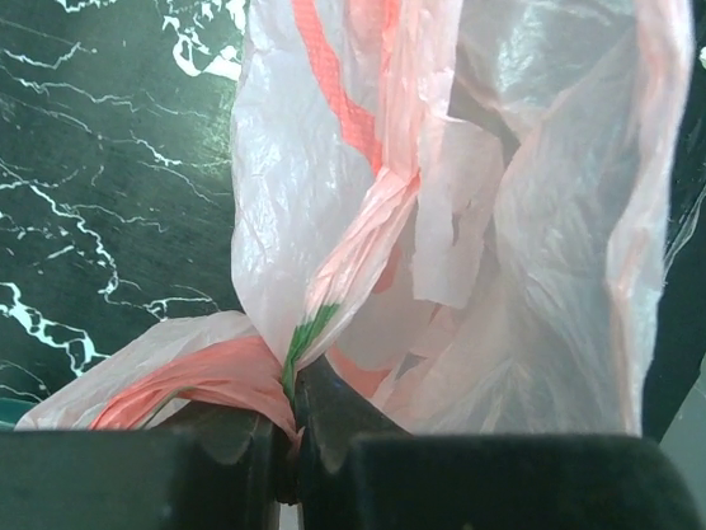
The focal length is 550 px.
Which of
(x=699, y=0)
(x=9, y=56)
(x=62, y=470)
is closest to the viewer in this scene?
(x=62, y=470)

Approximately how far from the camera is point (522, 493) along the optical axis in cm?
3.2

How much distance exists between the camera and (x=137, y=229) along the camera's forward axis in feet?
1.039

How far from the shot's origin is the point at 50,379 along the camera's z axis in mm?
327

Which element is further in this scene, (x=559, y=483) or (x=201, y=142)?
(x=201, y=142)

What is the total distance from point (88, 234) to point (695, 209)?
35.9cm

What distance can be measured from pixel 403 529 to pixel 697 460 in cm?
41.7

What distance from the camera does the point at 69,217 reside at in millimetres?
312

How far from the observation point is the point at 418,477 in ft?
0.106

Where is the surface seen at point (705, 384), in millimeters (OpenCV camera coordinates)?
(217, 74, 361)

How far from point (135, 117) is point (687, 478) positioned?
1.348 ft

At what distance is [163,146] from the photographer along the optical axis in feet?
1.016

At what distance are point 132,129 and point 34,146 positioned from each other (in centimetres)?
6.0

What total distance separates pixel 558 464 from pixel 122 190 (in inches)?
12.61

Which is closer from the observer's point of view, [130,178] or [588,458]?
[588,458]

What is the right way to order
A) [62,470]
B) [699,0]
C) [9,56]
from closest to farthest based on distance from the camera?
1. [62,470]
2. [9,56]
3. [699,0]

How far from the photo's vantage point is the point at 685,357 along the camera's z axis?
1.170ft

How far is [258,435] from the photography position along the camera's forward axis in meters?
0.075

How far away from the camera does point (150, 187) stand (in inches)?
12.33

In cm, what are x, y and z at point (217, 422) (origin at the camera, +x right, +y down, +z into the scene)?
(-2.0, 2.4, 8.0)

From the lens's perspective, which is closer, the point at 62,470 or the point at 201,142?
the point at 62,470

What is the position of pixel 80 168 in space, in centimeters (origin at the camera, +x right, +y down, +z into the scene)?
(-16.0, -5.7, 30.8)

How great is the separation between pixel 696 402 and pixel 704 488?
61 mm
